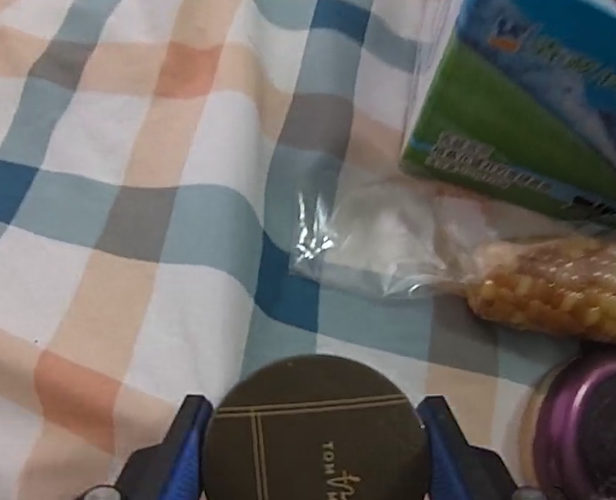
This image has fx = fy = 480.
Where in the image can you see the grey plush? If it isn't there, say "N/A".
N/A
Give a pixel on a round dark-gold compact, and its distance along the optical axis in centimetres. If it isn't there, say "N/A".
315,464, 9.5 centimeters
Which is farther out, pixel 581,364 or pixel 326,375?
Pixel 581,364 is further away.
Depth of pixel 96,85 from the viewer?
19.9 centimeters, roughly.
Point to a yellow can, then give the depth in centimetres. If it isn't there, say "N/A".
N/A
